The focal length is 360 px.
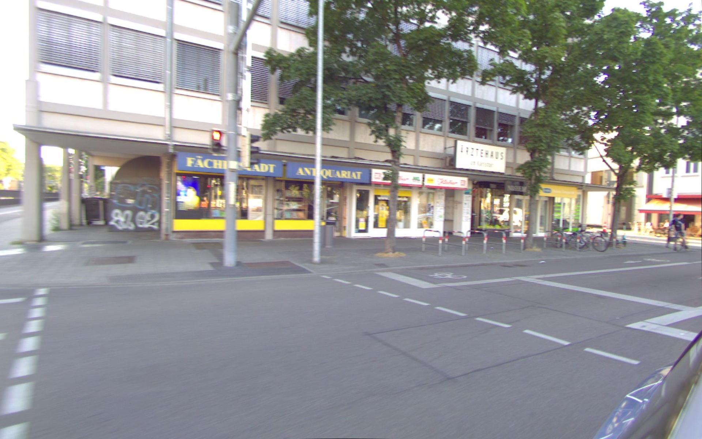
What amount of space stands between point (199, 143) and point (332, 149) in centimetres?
586

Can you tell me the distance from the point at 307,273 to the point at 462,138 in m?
11.0

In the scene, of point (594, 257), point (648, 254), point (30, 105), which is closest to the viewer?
point (30, 105)

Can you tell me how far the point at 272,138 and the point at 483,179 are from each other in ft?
39.1

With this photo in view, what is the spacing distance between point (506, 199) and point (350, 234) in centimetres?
1107

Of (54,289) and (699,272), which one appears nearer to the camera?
(54,289)

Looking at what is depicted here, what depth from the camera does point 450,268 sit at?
9.99m

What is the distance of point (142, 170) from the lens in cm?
1592

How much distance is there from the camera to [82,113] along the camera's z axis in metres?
11.2

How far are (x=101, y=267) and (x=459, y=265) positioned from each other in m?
9.16

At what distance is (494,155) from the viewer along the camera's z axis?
57.3 ft

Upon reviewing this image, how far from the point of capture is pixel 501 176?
18.1 meters

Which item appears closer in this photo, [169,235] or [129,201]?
[169,235]

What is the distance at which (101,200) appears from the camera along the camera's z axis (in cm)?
1754

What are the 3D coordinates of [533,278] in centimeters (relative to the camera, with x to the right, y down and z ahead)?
(453, 147, 881)

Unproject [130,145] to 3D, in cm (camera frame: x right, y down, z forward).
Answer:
(-648, -201, 1091)

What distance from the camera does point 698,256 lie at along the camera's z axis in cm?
1511

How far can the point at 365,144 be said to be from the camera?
16.0 meters

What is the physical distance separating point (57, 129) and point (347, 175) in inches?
345

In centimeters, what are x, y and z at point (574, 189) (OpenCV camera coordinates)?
(1315, -142, 2086)

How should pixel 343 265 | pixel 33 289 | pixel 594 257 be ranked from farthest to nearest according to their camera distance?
pixel 594 257
pixel 343 265
pixel 33 289

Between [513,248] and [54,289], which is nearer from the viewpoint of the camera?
[54,289]

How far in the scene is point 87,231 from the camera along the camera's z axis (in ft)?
45.8
